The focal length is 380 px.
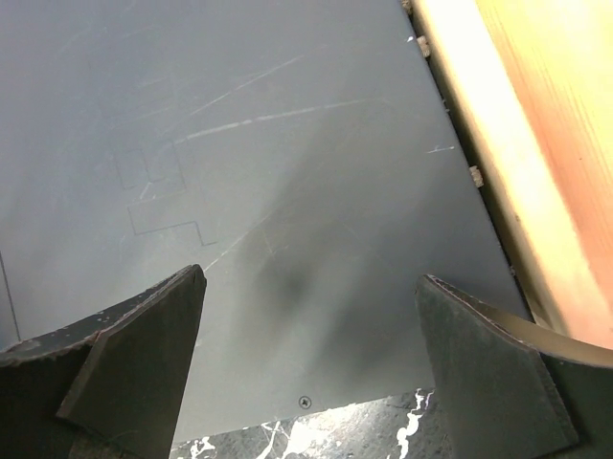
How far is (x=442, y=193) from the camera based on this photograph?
153 millimetres

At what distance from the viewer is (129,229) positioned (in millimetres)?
201

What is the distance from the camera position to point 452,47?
0.148 m

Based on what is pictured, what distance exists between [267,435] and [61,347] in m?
0.178

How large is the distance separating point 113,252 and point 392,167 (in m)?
0.154

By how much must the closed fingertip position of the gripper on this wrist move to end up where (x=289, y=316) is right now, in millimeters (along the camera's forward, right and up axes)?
(22, -8, -18)

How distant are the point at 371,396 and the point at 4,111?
0.272 meters

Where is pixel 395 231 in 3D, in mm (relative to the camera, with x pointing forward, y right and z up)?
(158, 36, 1)

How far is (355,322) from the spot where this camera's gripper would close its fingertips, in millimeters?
32

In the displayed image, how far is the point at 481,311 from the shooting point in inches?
3.93

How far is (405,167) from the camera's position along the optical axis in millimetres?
157

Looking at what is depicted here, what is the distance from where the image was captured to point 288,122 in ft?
0.570

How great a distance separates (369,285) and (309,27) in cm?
12.0

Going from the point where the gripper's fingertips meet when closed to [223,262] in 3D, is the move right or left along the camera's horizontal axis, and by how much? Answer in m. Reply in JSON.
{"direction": "left", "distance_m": 0.040}

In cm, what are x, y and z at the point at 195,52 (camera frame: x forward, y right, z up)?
(19.0, -5.8, 9.3)

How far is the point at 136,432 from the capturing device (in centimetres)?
9.4

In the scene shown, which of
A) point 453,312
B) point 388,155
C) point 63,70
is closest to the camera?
point 453,312

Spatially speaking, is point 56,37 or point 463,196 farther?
point 56,37

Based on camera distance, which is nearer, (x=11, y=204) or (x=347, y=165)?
(x=347, y=165)

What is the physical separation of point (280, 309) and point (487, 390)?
0.102m

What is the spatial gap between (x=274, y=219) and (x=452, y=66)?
9.9cm

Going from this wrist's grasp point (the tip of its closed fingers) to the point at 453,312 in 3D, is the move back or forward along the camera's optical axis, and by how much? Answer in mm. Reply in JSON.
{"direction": "back", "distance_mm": 40}

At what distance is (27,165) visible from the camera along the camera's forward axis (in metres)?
0.226

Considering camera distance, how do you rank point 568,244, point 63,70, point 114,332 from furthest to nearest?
point 63,70, point 568,244, point 114,332

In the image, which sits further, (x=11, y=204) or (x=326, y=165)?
(x=11, y=204)

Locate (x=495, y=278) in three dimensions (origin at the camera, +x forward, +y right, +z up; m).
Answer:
(0.146, 0.072, -0.018)

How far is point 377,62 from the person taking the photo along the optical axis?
0.162m
